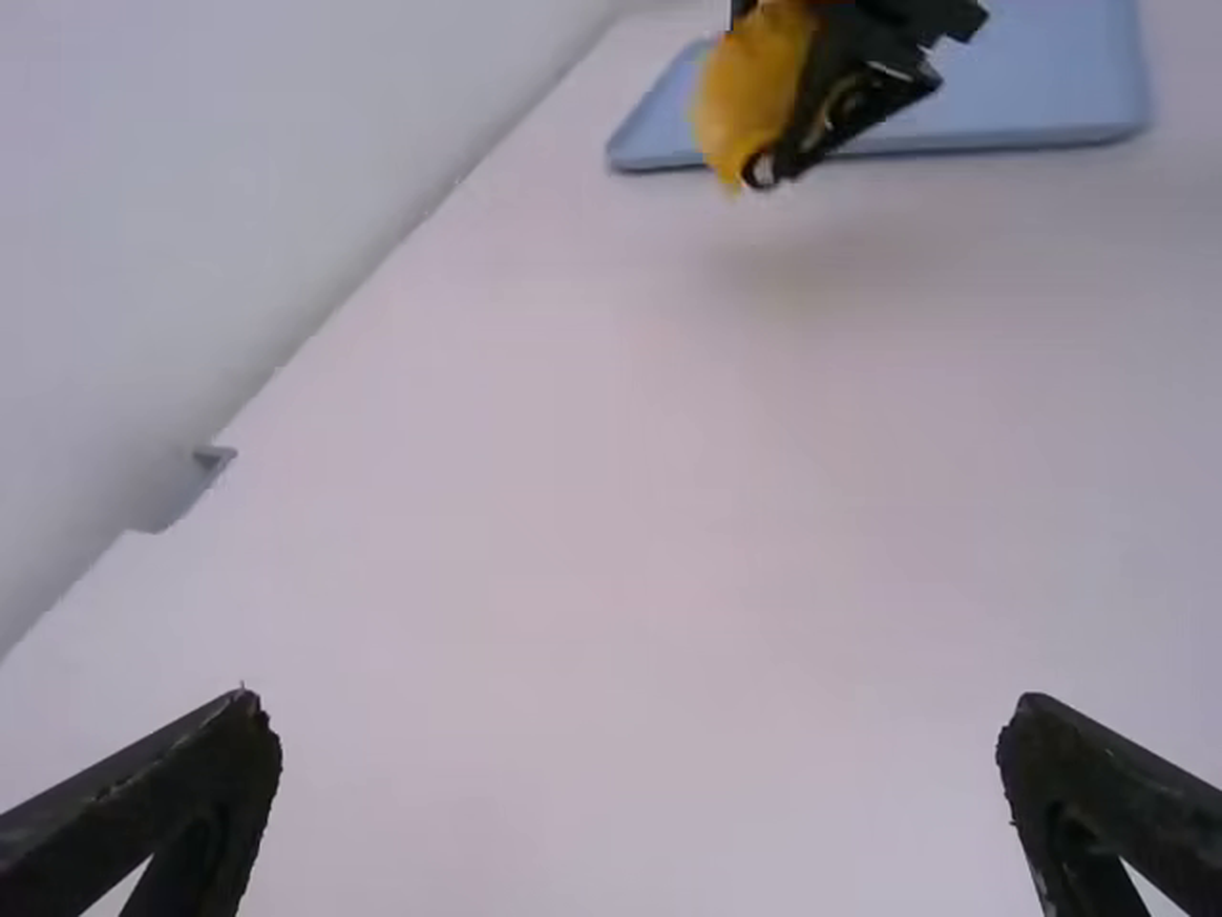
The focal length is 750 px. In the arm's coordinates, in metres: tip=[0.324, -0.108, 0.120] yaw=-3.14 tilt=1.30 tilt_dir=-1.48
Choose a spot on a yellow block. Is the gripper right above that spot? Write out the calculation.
Yellow block: at (747, 98)
Going straight down, the gripper lands: below the image
Gap right in the image ≈ 0.048 m
Gap up in the image ≈ 0.326 m
Image right, in the arm's axes = (cos(yaw), sin(yaw)) = (cos(-3.14), sin(-3.14)) = (-1.000, -0.002)
Image up, in the arm's axes = (-sin(yaw), cos(yaw)) = (0.002, -1.000)
Move = gap right * image right + gap up * image up = 0.048 * (-1.000, -0.002) + 0.326 * (0.002, -1.000) = (-0.047, -0.326) m
Target = tip + move = (0.324, -0.108) + (-0.047, -0.326) = (0.277, -0.434) m
Length of the move = sqrt((-0.047)^2 + (-0.326)^2) = 0.329 m
Lined up (within 0.02 m)? 0.329 >= 0.02, so no
